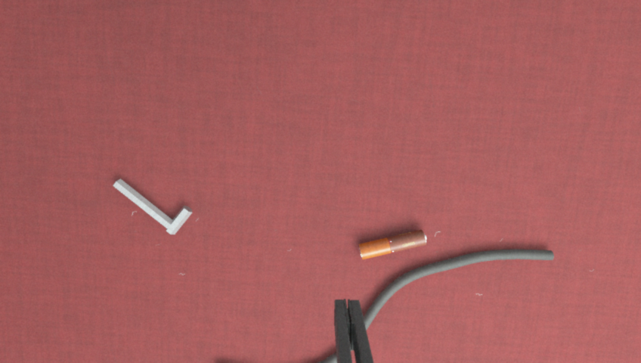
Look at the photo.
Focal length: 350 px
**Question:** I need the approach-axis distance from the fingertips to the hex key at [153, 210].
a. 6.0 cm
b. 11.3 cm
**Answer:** b.

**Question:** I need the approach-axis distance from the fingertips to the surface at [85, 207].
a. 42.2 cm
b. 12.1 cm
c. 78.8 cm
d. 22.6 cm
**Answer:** b.

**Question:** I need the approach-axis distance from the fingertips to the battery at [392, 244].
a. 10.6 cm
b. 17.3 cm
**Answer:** a.

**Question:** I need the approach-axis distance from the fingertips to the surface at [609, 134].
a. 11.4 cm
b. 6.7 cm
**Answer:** a.

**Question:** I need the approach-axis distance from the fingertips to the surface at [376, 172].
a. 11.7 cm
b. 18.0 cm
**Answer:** a.

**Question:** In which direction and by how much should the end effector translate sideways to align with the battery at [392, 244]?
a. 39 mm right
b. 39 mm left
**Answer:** a.

